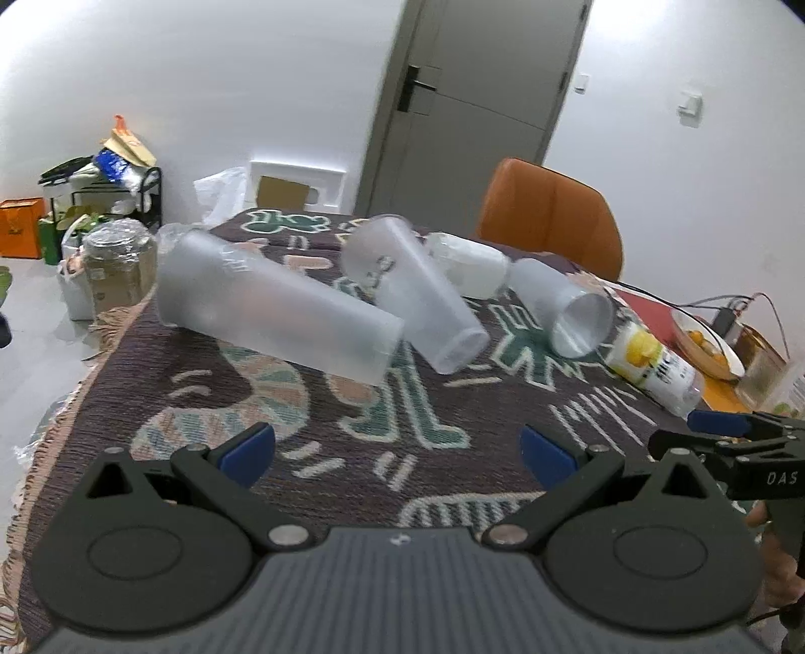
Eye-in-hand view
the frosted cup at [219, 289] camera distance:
9.5 in
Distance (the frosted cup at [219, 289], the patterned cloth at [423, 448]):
7.1 in
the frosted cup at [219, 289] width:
2.6 in
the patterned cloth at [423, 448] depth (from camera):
9.8 in
